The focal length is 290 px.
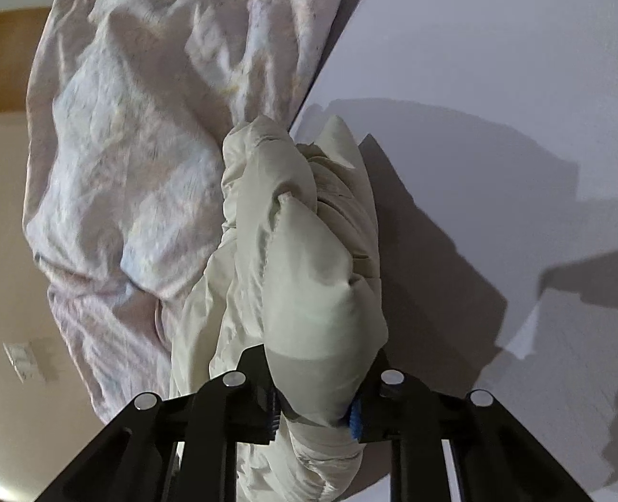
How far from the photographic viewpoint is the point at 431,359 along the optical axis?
0.18m

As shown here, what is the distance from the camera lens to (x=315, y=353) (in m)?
0.07

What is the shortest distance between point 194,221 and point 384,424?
0.31 m

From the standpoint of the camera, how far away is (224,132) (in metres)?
0.29

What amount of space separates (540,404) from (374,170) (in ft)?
0.67

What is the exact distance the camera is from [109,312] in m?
0.38

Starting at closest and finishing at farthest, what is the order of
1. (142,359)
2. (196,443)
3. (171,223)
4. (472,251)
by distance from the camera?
(196,443) < (472,251) < (171,223) < (142,359)

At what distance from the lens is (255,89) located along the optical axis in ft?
0.84

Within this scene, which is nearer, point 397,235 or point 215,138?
point 397,235

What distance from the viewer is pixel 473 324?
156 mm

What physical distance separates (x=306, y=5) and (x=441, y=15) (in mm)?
130

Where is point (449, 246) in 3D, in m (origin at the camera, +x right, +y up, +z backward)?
(0.089, 0.003, -0.172)

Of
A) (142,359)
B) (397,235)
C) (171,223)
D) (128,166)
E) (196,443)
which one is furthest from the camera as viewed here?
(142,359)

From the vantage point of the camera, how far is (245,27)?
222mm

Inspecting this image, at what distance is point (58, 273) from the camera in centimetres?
34.7

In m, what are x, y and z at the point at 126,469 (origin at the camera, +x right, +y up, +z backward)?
(-0.040, -0.048, -0.041)

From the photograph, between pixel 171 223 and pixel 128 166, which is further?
pixel 171 223

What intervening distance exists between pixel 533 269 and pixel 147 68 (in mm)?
342

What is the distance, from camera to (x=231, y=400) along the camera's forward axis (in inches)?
2.78

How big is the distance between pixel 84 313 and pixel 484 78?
59.4cm

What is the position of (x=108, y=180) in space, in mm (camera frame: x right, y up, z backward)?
(-221, 76, -262)

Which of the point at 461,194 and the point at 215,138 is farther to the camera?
the point at 215,138

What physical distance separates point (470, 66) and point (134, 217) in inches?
14.85
